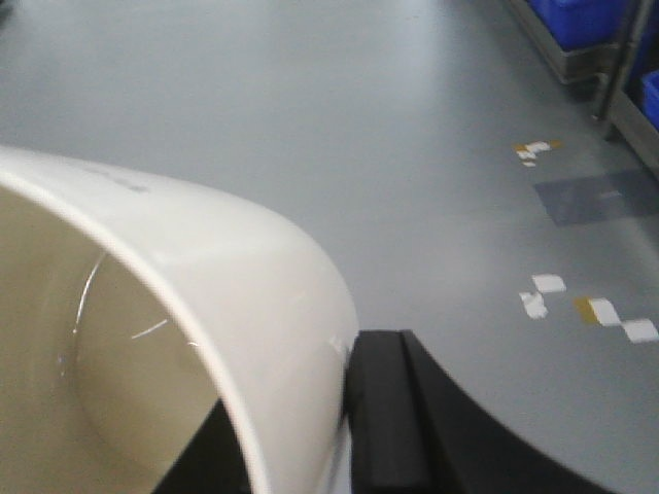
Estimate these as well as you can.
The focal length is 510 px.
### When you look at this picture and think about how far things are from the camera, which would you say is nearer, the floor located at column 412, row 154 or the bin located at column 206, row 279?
That's the bin.

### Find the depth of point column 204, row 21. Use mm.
Approximately 2410 millimeters.

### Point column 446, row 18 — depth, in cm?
Close to 215.6 centimeters.

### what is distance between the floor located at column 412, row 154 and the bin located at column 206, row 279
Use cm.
About 158.5 centimeters apart.

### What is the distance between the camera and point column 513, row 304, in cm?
123.9 centimeters, roughly.

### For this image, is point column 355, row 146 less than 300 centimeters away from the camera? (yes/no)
Yes

